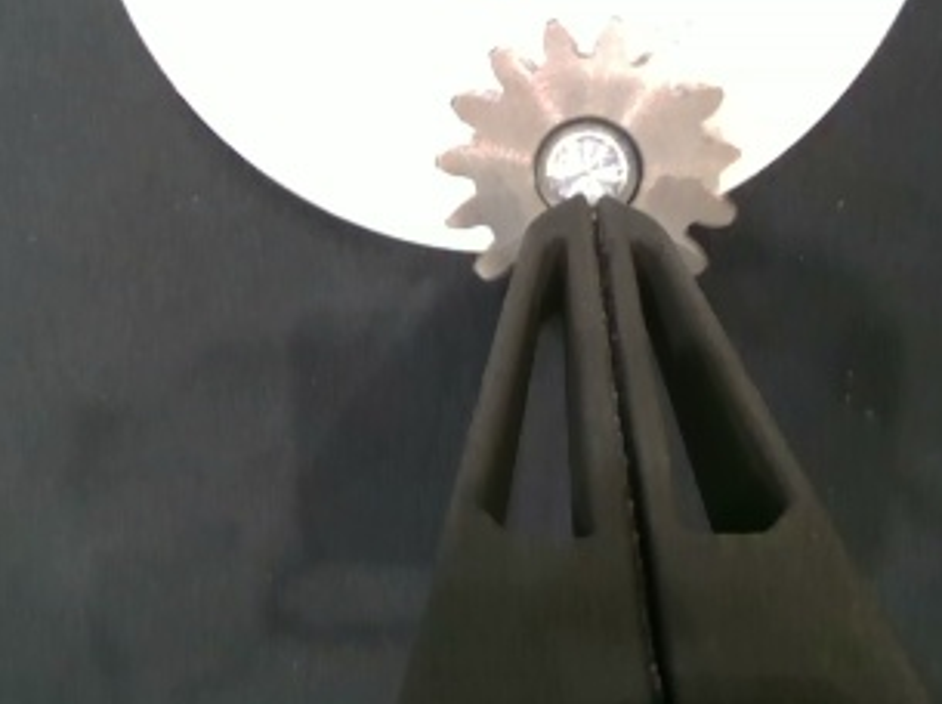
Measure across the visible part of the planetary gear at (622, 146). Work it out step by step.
True size ~ 3.9 cm
Edges: (445, 152), (726, 143)
Size in the image = sqrt((726 - 445)**2 + (152 - 143)**2) = 281 px
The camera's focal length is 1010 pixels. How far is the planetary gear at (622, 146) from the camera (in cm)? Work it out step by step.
Depth = focal length * true size / size in the image = 1010 * 3.9 / 281 = 14.0 cm
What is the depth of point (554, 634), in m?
0.069
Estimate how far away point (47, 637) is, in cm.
20.2
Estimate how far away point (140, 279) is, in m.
0.184
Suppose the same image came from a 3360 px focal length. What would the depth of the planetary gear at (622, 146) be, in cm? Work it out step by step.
Depth = focal length * true size / size in the image = 3360 * 3.9 / 281 = 46.6 cm
